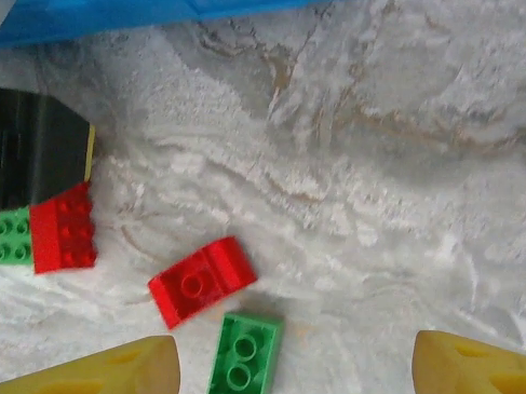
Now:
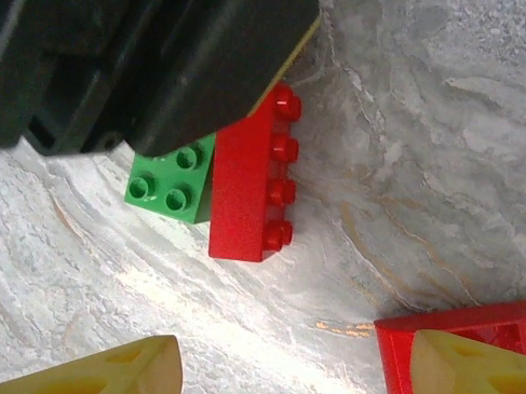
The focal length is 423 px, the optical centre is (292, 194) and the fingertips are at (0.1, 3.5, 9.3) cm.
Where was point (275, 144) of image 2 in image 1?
[60, 203]
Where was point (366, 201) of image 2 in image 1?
[134, 221]
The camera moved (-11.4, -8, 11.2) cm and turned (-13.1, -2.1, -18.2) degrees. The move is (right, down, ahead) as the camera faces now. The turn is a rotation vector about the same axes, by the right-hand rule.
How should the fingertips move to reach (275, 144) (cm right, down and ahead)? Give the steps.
Same point in image 1: (60, 203)
Lens distortion: small
Corrected for the turn = (60, 203) rotated by (13.1, 2.1, 18.2) degrees = (95, 34)
Parallax in x = 95 - 275 = -180 px
Pixels from centre = 95 - 292 = -197 px
Depth = (focal length * move right - pixels from centre * move ahead) / parallax = (423 * (-11.4) - (-197) * 11.2) / (-180) = (-4822.2 - (-2206.4)) / (-180) = -2615.8 / (-180) = 14.5 cm
Right of the camera = (x - centre x) * depth / focal length = (275 - 292) * 14.5 / 423 = -0.6 cm
Down from the camera = (y - centre y) * depth / focal length = (144 - 194) * 14.5 / 423 = -1.7 cm
From the fingertips = (right, down, depth) - fingertips = (-0.6, -1.7, 14.5) - (0.1, 3.5, 9.3) = (-0.7, -5.2, 5.2) cm
Would the fingertips close on that exact spot? no
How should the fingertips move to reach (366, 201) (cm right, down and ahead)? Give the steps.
Same point in image 1: (134, 221)
Lens distortion: small
Corrected for the turn = (134, 221) rotated by (13.1, 2.1, 18.2) degrees = (162, 76)
Parallax in x = 162 - 366 = -204 px
Pixels from centre = 162 - 292 = -130 px
Depth = (focal length * move right - pixels from centre * move ahead) / parallax = (423 * (-11.4) - (-130) * 11.2) / (-204) = (-4822.2 - (-1456)) / (-204) = -3366.2 / (-204) = 16.5 cm
Right of the camera = (x - centre x) * depth / focal length = (366 - 292) * 16.5 / 423 = 2.9 cm
Down from the camera = (y - centre y) * depth / focal length = (201 - 194) * 16.5 / 423 = 0.3 cm
From the fingertips = (right, down, depth) - fingertips = (2.9, 0.3, 16.5) - (0.1, 3.5, 9.3) = (2.8, -3.2, 7.2) cm
Would the fingertips close on that exact spot? no
